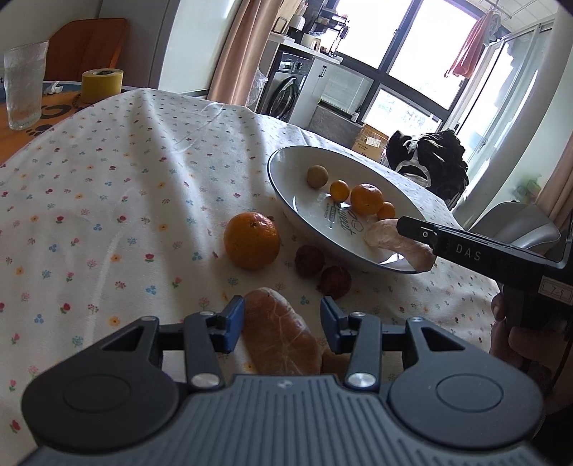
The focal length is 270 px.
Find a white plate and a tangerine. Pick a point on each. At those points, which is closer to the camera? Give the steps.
White plate: at (327, 222), depth: about 27.8 cm
Tangerine: at (251, 238), depth: about 18.5 cm
Compare the depths: 18.5 < 27.8
Closer to the camera: tangerine
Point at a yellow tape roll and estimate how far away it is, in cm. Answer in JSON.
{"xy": [102, 83], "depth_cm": 31.2}
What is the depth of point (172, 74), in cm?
78.5
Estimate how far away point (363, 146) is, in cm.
231.0
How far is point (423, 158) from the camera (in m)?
1.09
